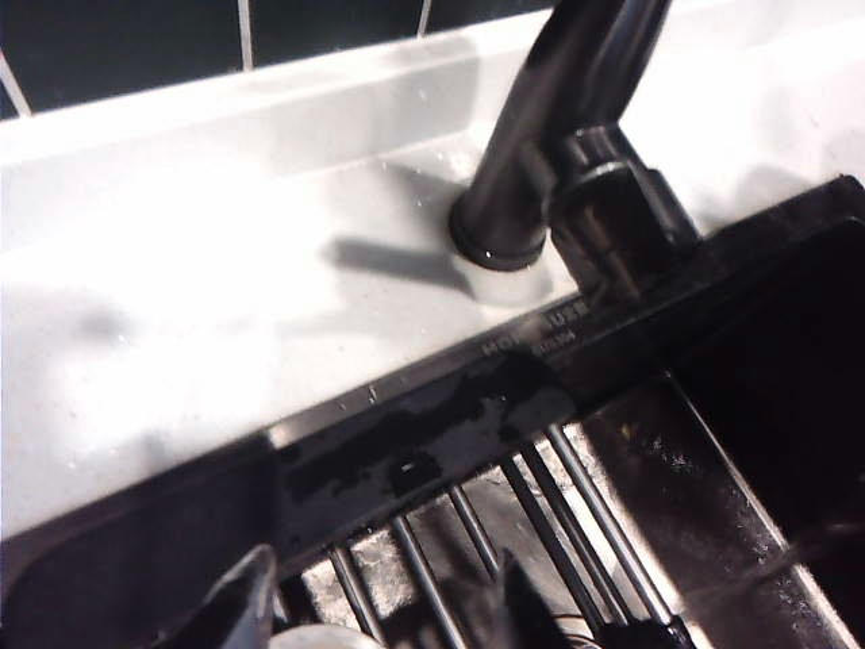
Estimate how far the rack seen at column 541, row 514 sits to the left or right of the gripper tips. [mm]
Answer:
56 millimeters to the right
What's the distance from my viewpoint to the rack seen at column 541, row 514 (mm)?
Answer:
around 308 millimeters
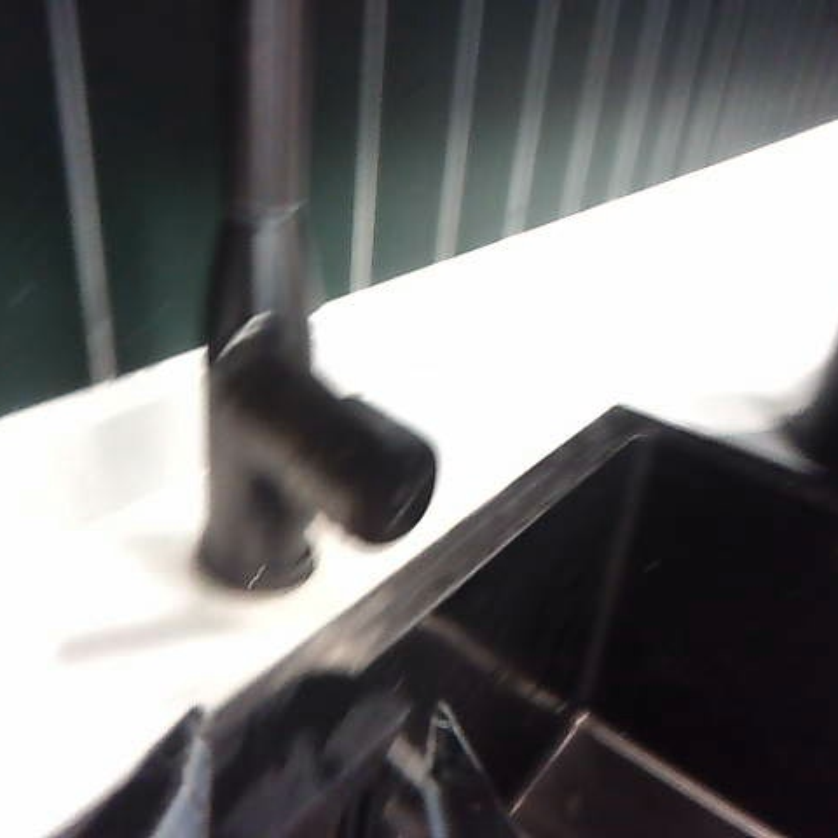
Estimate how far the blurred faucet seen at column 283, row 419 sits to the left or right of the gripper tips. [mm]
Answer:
29 millimeters to the left
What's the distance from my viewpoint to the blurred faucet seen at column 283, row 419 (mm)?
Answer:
around 257 millimeters
